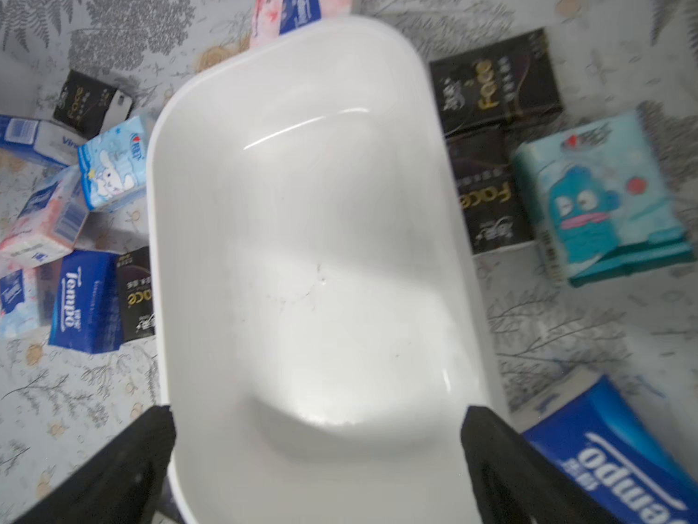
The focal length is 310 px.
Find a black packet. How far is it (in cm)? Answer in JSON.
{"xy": [494, 83], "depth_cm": 17.5}
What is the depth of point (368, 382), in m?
0.197
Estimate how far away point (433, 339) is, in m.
0.191
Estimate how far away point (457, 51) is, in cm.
20.7
